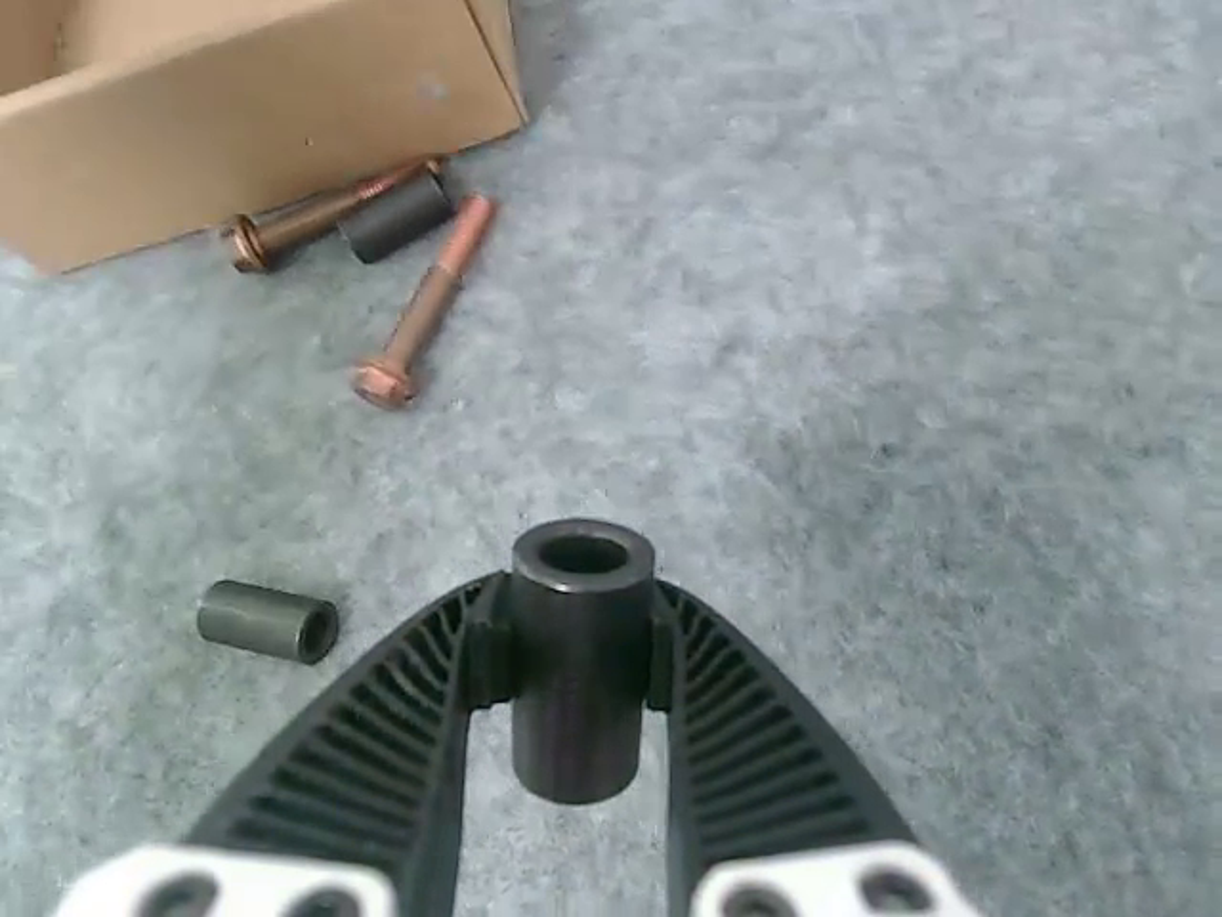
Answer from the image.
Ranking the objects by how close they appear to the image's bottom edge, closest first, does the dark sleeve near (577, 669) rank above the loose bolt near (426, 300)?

Yes.

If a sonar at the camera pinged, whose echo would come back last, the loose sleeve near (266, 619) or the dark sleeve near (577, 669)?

The loose sleeve.

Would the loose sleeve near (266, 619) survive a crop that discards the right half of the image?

Yes.

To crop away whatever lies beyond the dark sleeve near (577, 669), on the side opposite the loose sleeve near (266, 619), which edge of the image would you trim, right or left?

Right.

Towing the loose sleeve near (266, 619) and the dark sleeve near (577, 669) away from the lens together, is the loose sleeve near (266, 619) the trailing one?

No.

